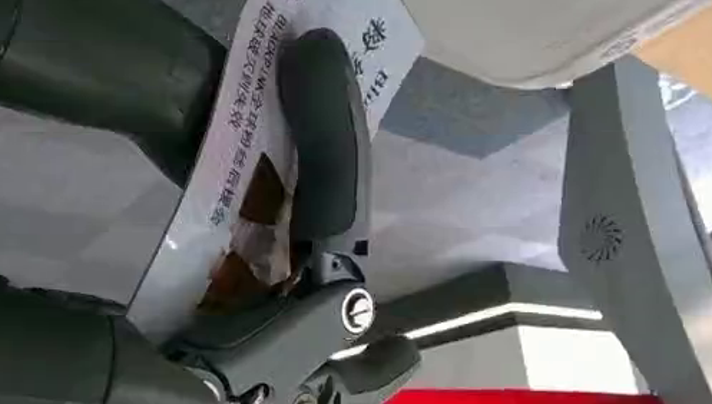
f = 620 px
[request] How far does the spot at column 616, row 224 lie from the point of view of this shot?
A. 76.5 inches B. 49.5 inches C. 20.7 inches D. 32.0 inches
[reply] B
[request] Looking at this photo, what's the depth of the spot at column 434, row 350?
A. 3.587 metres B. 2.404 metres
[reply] A
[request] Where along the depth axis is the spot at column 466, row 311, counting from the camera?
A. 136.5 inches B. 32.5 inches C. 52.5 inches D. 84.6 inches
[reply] A
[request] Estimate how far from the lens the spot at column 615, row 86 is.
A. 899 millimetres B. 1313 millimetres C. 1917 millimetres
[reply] B
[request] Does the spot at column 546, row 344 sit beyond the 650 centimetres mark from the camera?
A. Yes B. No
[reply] B
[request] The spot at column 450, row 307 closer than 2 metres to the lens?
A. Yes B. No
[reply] B
